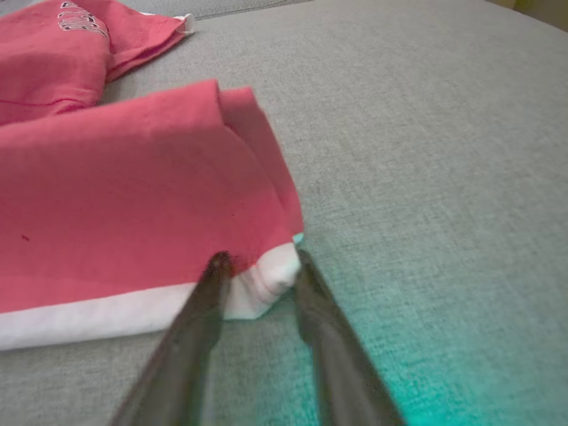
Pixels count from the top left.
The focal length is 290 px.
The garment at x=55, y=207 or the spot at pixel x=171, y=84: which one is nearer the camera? the garment at x=55, y=207
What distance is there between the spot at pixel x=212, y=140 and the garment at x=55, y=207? 6.3 centimeters
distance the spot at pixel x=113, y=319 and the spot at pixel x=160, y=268 2.3 centimeters
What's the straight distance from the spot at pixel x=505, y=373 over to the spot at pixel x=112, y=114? 13.8 centimeters
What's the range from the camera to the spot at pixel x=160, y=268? 10.6 centimeters
